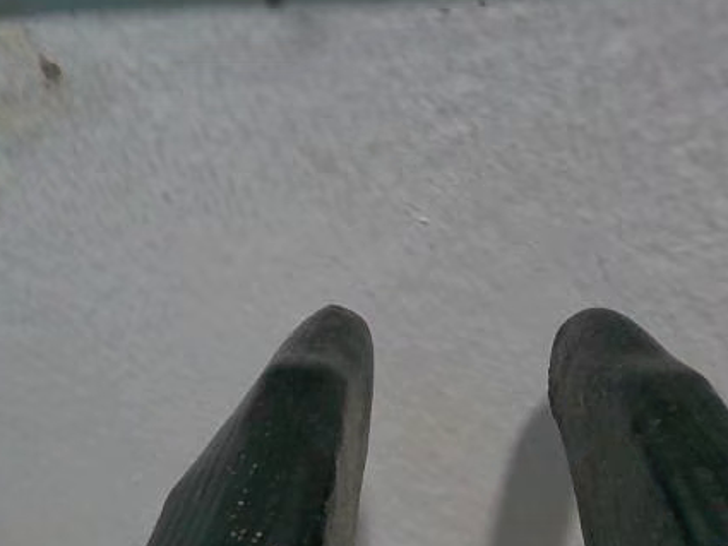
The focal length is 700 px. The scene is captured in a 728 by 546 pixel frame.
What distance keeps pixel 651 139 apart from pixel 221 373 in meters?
0.106

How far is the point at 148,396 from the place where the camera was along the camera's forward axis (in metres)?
0.177

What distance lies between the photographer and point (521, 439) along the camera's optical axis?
0.131 m

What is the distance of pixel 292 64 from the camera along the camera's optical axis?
117 mm

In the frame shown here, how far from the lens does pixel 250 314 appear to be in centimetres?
14.7

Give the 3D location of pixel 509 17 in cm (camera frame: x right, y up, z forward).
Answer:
(2.1, 3.6, 9.8)

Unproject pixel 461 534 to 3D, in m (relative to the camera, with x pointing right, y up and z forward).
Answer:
(0.022, -0.058, 0.150)

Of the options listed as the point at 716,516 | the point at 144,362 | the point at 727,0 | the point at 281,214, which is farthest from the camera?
the point at 144,362

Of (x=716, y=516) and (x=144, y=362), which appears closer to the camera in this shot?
(x=716, y=516)

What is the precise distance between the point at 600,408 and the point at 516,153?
0.139 feet

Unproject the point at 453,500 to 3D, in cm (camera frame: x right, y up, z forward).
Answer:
(1.9, -4.9, 14.6)

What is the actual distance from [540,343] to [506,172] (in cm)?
3.2

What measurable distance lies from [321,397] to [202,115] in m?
0.073

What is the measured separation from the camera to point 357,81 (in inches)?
4.46

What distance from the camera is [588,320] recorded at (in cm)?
10.5

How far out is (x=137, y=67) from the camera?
13.1cm

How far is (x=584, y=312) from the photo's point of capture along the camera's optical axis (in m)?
0.109

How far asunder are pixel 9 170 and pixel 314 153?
0.080 meters

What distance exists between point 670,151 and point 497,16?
0.103 ft

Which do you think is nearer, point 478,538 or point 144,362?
point 478,538

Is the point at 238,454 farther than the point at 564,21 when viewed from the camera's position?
No

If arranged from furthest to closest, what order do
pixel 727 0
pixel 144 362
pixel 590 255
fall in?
1. pixel 144 362
2. pixel 590 255
3. pixel 727 0

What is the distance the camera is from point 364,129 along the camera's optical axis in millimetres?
117
